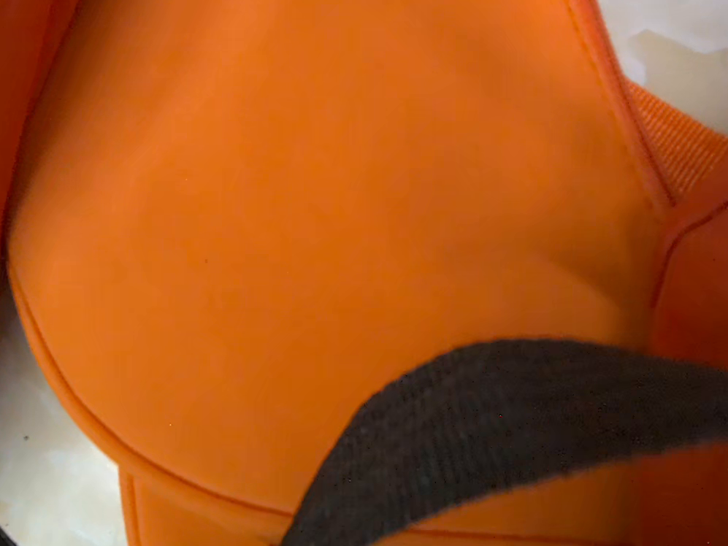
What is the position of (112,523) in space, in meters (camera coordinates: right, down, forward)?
(-0.070, 0.065, 0.123)

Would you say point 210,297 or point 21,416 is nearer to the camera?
point 210,297

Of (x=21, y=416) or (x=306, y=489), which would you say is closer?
(x=306, y=489)

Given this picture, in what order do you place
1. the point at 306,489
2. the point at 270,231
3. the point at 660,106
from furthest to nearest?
the point at 660,106
the point at 270,231
the point at 306,489

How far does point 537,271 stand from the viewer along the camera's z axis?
4.75 inches

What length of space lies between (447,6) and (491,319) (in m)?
0.073

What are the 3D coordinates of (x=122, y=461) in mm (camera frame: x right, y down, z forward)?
(-48, 35, 90)

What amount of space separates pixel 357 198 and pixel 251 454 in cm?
5.9

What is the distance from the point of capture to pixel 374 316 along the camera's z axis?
0.111 metres

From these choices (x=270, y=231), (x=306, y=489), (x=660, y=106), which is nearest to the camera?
(x=306, y=489)

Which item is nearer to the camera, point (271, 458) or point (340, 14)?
point (271, 458)

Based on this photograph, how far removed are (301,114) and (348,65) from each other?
17mm

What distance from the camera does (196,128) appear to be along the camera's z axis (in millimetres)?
116

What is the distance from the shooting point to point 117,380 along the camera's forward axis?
3.75 inches

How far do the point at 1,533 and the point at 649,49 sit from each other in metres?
0.225

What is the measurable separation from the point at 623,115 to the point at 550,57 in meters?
0.022

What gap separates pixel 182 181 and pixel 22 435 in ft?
0.286

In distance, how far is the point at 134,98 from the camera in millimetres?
116

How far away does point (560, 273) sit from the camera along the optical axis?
12.1 centimetres

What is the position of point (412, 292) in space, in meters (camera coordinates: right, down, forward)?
(0.010, 0.004, 0.115)

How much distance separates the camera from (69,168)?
10.9 cm

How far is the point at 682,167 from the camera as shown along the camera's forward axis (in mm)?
142

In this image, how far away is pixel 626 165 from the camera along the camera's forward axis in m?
0.131
